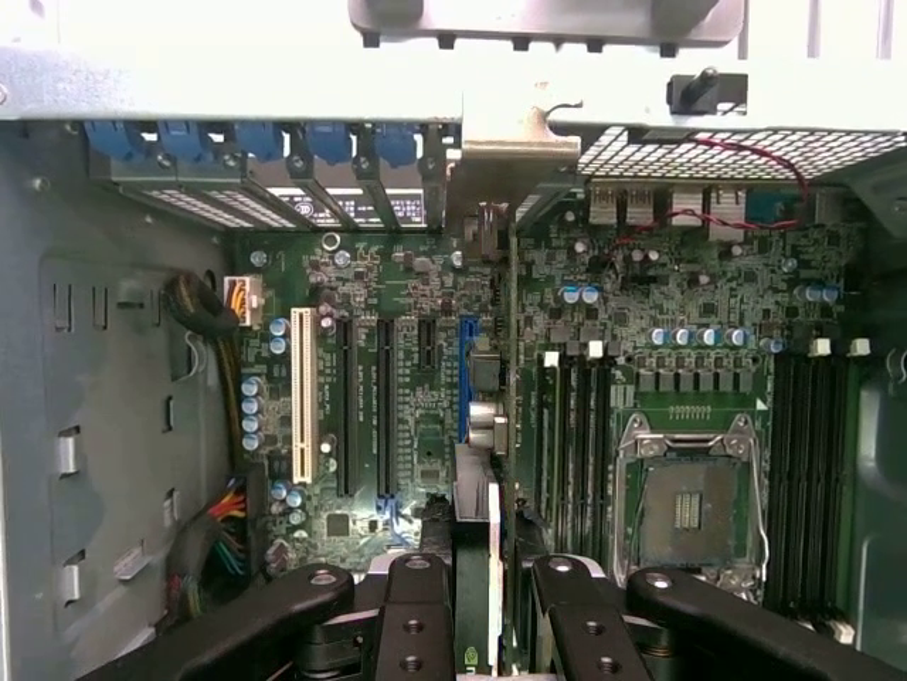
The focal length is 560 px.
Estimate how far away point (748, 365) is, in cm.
28.7
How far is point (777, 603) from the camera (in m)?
0.29
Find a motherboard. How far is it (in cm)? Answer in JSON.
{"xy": [656, 334], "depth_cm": 27.9}
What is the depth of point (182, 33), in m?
0.28
